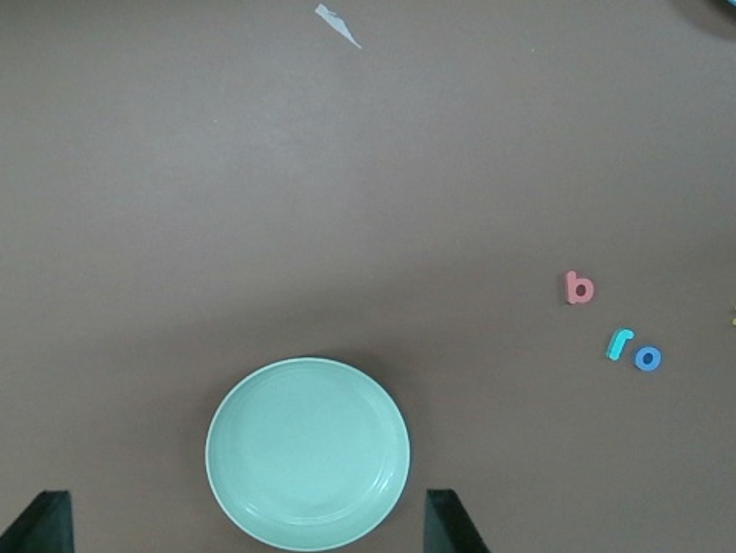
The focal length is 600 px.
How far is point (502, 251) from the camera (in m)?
0.578
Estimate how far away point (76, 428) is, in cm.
59.9
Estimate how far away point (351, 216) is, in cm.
57.3
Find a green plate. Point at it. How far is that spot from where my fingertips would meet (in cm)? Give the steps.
Where the fingertips would meet: pixel (250, 503), depth ≈ 16.4 cm
Green plate: pixel (308, 441), depth ≈ 59.4 cm
Forward = object depth - fingertip depth = 59.4 - 16.4 = 43.0 cm
Right of the fingertips ≈ 3.1 cm
Down from the fingertips ≈ 10.0 cm
Total distance = sqrt(forward^2 + right^2 + down^2) = sqrt(43.0^2 + 3.1^2 + 10.0^2) = 44.3 cm
